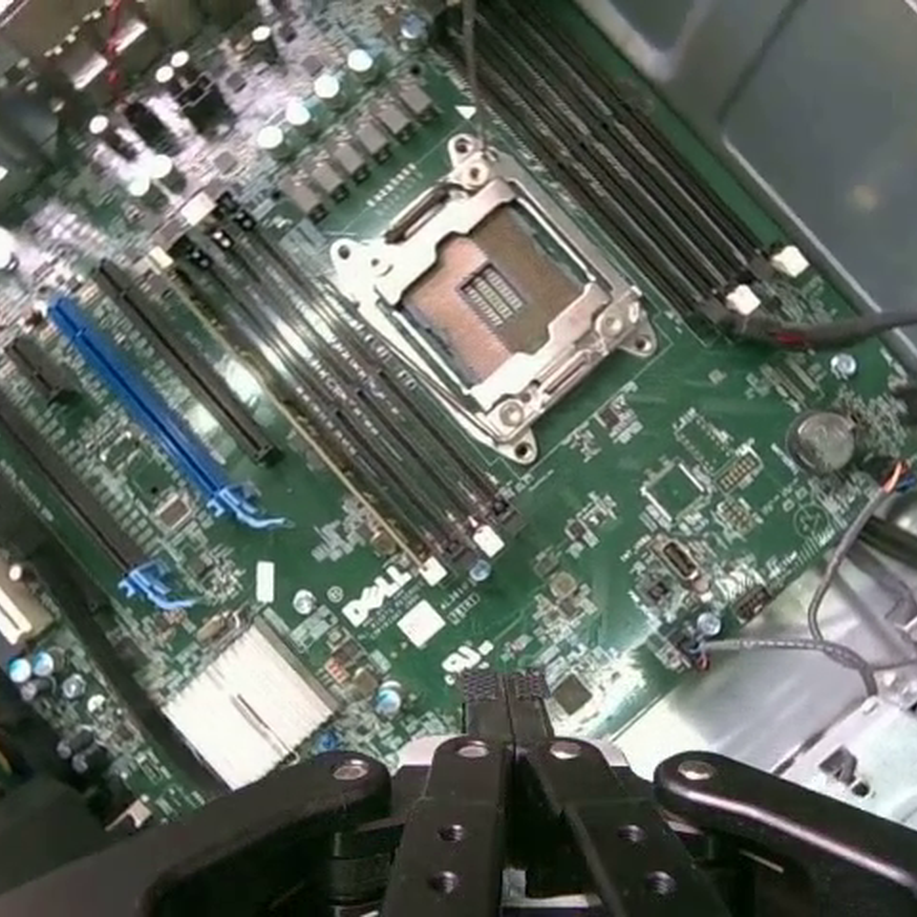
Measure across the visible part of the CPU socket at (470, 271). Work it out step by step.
Actual size ≈ 8.4 cm
Opposite edges: (409, 206), (574, 384)
Size in the image = √((574 − 409)² + (384 − 206)²) = 243 px
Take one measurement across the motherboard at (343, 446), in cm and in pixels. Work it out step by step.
Actual size ≈ 31.0 cm
Opposite edges: (53, 724), (683, 122)
Size in the image = √((683 − 53)² + (724 − 122)²) = 871 px
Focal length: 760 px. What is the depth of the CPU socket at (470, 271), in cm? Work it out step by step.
Depth = focal length × actual size ÷ size in the image = 760 × 8.4 ÷ 243 = 26.3 cm
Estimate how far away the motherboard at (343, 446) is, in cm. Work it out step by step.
Depth = focal length × actual size ÷ size in the image = 760 × 31.0 ÷ 871 = 27.0 cm
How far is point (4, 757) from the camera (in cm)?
23.5
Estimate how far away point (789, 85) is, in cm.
21.3
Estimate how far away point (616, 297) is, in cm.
26.2
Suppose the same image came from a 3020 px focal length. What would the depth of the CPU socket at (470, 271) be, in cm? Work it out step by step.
Depth = focal length × actual size ÷ size in the image = 3020 × 8.4 ÷ 243 = 104.4 cm
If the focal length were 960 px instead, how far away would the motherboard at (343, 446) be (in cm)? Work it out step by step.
Depth = focal length × actual size ÷ size in the image = 960 × 31.0 ÷ 871 = 34.2 cm
